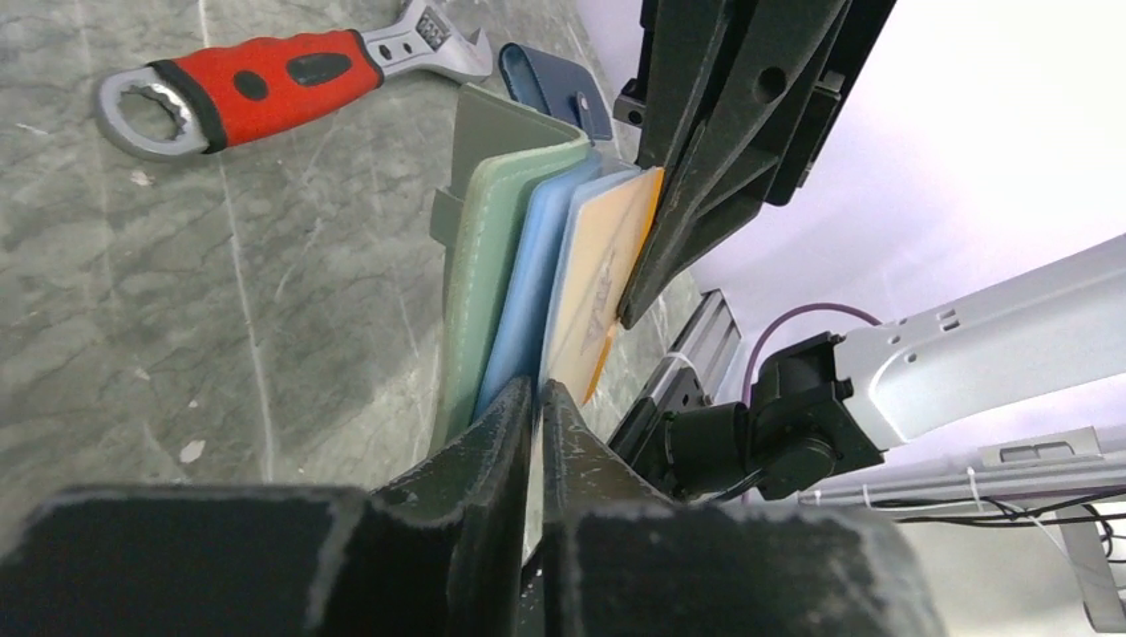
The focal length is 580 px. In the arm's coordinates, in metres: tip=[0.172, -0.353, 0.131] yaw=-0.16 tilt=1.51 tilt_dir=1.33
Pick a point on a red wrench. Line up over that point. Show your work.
Red wrench: pixel (266, 80)
Going straight down, the gripper lands at: (286, 472)
Offset right in the picture ≈ -0.065 m
Offset up in the picture ≈ 0.139 m
Picture right, in the arm's axes = (cos(yaw), sin(yaw)) = (cos(-0.16), sin(-0.16)) = (0.987, -0.159)
Picture up, in the arm's axes = (-sin(yaw), cos(yaw)) = (0.159, 0.987)
Move = offset right × picture right + offset up × picture up = -0.065 × (0.987, -0.159) + 0.139 × (0.159, 0.987) = (-0.042, 0.148) m
Target = tip + move = (0.172, -0.353) + (-0.042, 0.148) = (0.130, -0.205) m
Length of the move = √((-0.042)² + 0.148²) = 0.154 m
Already lined up (within 0.02 m)? 0.154 ≥ 0.02, so no
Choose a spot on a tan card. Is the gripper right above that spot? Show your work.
Tan card: pixel (604, 266)
Going straight down, the gripper lands at: (286, 472)
Offset right in the picture ≈ -0.003 m
Offset up in the picture ≈ 0.027 m
Picture right, in the arm's axes = (cos(yaw), sin(yaw)) = (cos(-0.16), sin(-0.16)) = (0.987, -0.159)
Picture up, in the arm's axes = (-sin(yaw), cos(yaw)) = (0.159, 0.987)
Move = offset right × picture right + offset up × picture up = -0.003 × (0.987, -0.159) + 0.027 × (0.159, 0.987) = (0.001, 0.027) m
Target = tip + move = (0.172, -0.353) + (0.001, 0.027) = (0.173, -0.326) m
Length of the move = √(0.001² + 0.027²) = 0.027 m
Lined up (within 0.02 m)? 0.027 ≥ 0.02, so no
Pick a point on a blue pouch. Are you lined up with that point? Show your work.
Blue pouch: pixel (558, 86)
Going straight down, the gripper lands at: (286, 472)
Offset right in the picture ≈ 0.102 m
Offset up in the picture ≈ 0.314 m
Picture right, in the arm's axes = (cos(yaw), sin(yaw)) = (cos(-0.16), sin(-0.16)) = (0.987, -0.159)
Picture up, in the arm's axes = (-sin(yaw), cos(yaw)) = (0.159, 0.987)
Move = offset right × picture right + offset up × picture up = 0.102 × (0.987, -0.159) + 0.314 × (0.159, 0.987) = (0.151, 0.294) m
Target = tip + move = (0.172, -0.353) + (0.151, 0.294) = (0.323, -0.059) m
Length of the move = √(0.151² + 0.294²) = 0.331 m
Lined up (within 0.02 m)? 0.331 ≥ 0.02, so no
